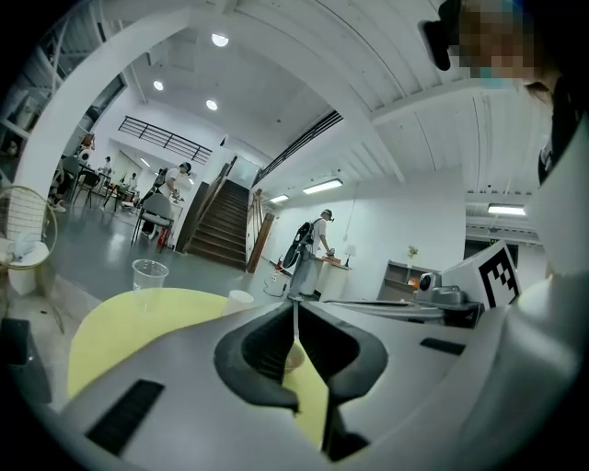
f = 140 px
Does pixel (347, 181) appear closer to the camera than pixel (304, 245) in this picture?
Nope.

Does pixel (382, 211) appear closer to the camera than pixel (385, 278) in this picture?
Nope.

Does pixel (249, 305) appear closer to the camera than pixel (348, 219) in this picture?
Yep.

